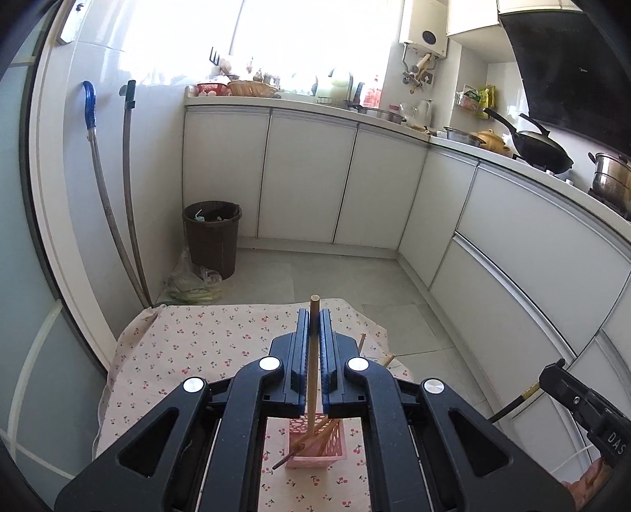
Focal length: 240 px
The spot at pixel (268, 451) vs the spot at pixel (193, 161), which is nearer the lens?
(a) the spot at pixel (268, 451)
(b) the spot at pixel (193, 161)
a
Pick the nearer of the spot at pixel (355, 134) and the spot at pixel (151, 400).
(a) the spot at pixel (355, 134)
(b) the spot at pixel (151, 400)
b
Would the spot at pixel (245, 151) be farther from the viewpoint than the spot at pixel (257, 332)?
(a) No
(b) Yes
b
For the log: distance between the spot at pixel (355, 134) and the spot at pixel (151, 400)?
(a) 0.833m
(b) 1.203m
b
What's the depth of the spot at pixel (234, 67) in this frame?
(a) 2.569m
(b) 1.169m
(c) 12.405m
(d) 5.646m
b
